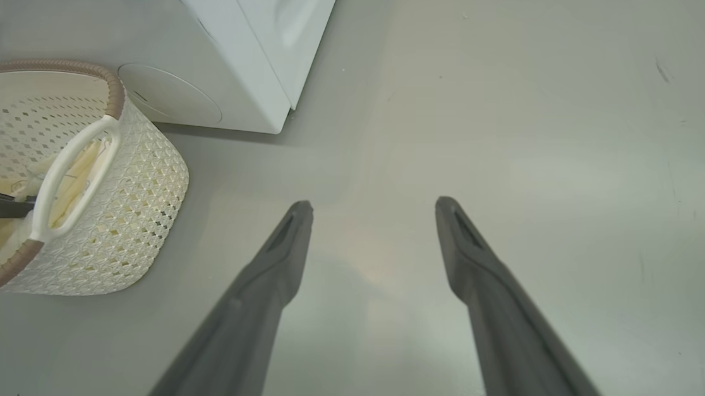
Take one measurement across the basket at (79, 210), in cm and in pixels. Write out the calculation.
Real span: about 21.9 cm
Endpoints: (79, 62), (79, 294)
Span in pixels = 294 - 62 = 232 px
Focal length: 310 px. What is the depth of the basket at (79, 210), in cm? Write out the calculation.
Depth = focal length * real span / span in pixels = 310 * 21.9 / 232 = 29.3 cm
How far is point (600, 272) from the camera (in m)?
0.31
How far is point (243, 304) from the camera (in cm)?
7.1
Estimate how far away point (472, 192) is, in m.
0.35
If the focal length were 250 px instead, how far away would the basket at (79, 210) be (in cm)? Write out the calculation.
Depth = focal length * real span / span in pixels = 250 * 21.9 / 232 = 23.6 cm
